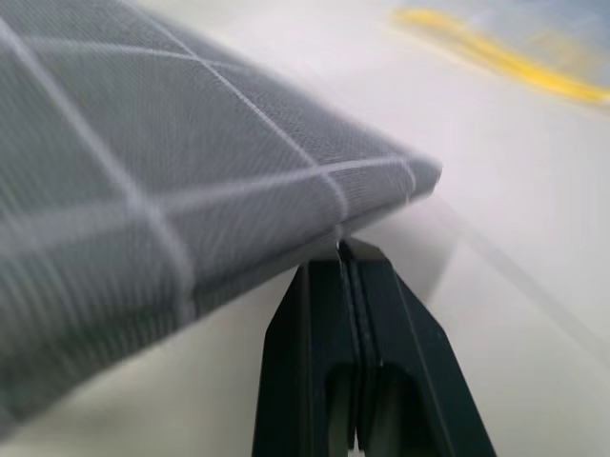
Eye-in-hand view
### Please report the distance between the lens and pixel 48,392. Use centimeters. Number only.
7.8

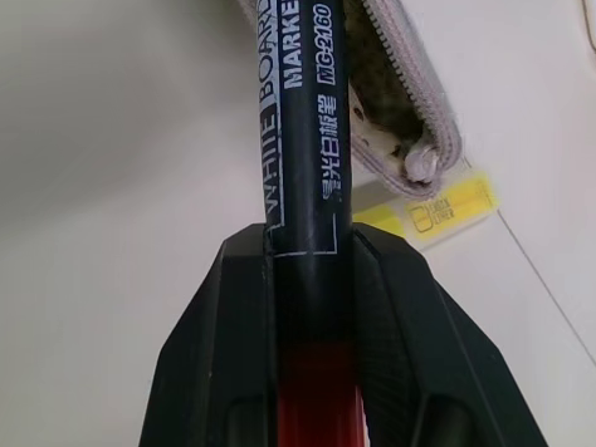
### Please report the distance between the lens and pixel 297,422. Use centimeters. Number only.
8.6

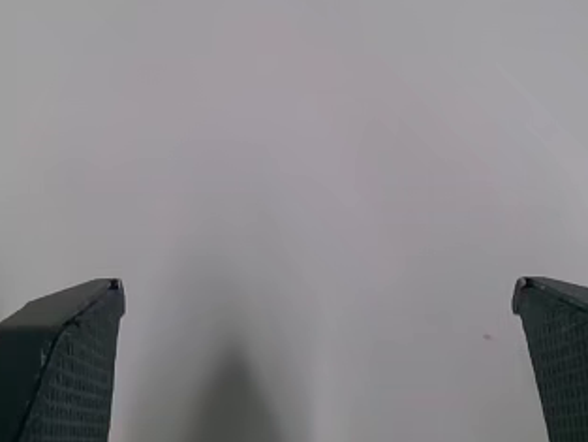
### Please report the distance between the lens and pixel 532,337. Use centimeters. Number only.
10.2

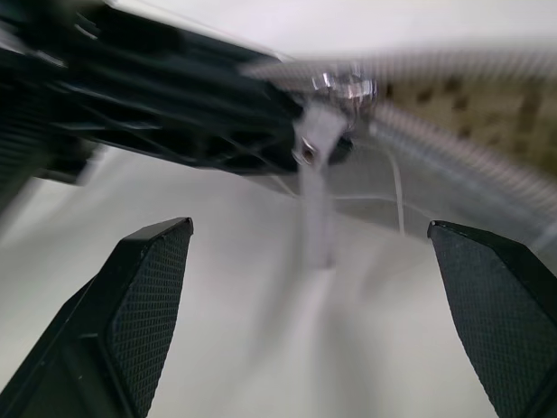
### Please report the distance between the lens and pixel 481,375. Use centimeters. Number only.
7.7

